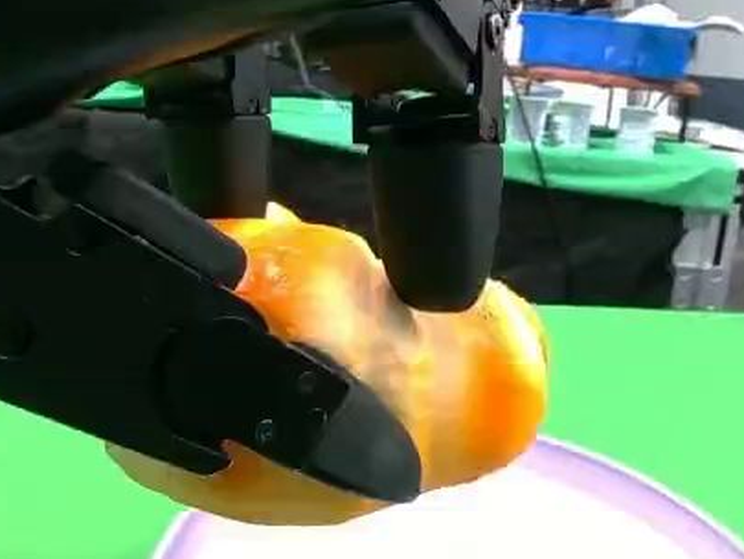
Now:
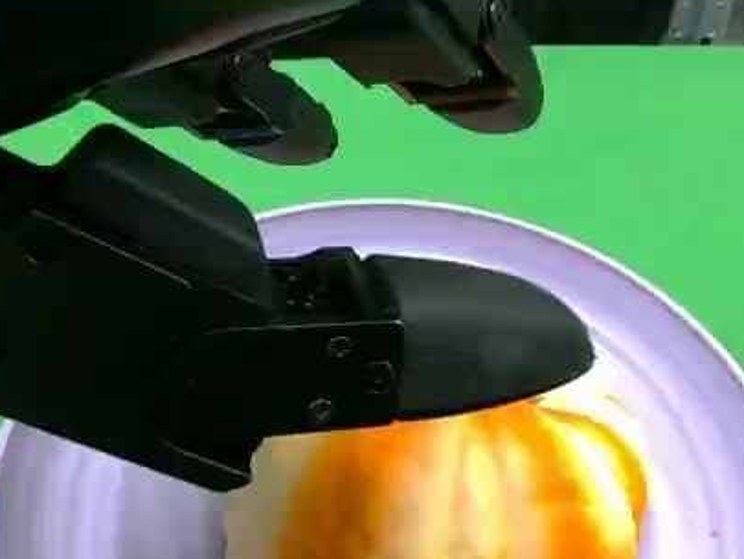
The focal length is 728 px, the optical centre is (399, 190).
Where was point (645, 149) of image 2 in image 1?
[664, 397]
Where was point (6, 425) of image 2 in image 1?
out of view
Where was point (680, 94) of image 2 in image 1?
[690, 352]
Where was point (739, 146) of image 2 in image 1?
out of view
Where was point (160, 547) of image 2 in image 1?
out of view
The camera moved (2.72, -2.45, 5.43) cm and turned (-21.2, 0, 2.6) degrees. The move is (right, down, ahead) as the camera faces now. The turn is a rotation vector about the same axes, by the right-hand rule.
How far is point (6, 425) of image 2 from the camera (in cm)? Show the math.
In image 1: out of view, so can't triangulate
Estimated depth ≈ 17.3 cm
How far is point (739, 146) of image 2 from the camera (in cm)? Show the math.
In image 1: out of view, so can't triangulate
Estimated depth ≈ 38.8 cm
